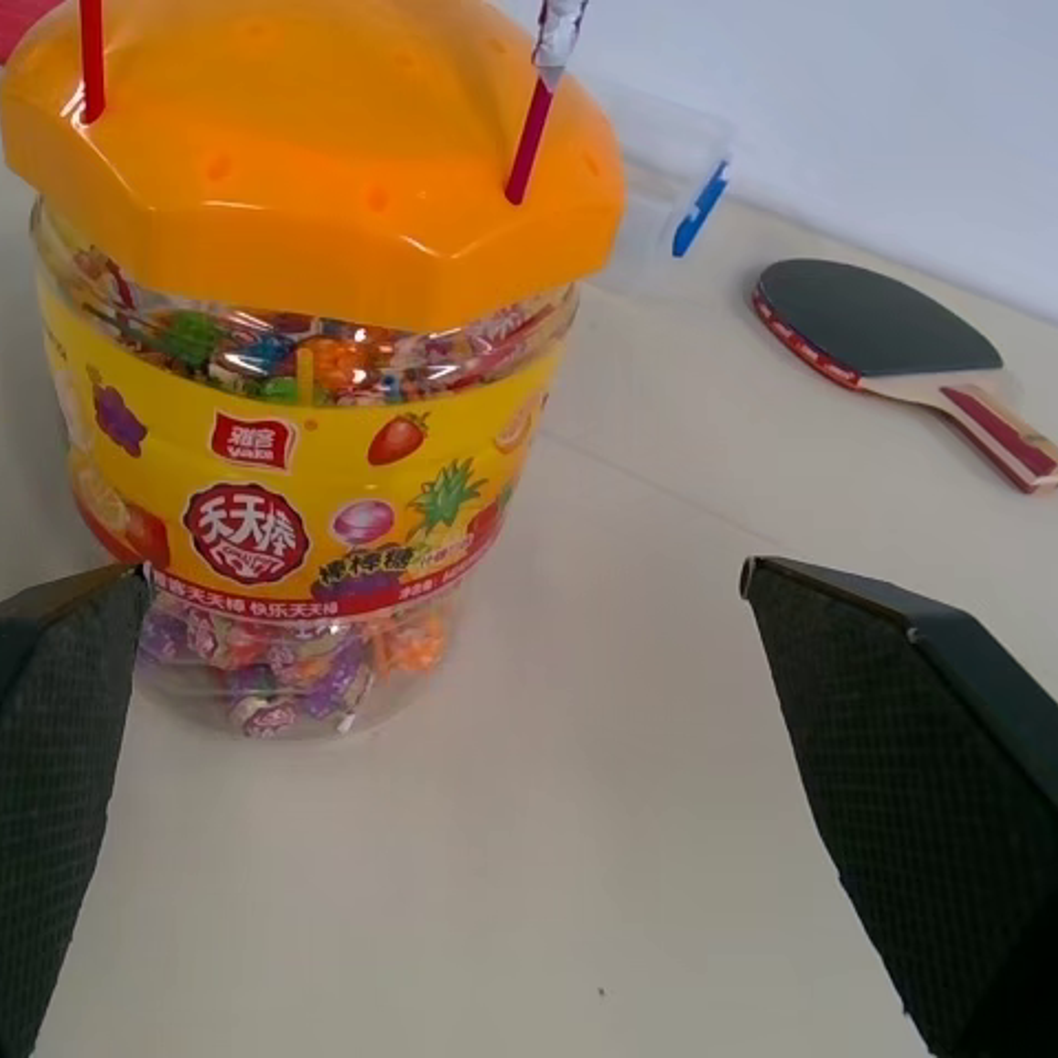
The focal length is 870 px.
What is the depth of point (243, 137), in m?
0.152
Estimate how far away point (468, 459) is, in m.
0.206
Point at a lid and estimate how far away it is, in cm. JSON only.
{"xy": [289, 155], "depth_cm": 15.1}
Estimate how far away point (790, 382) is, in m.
0.460
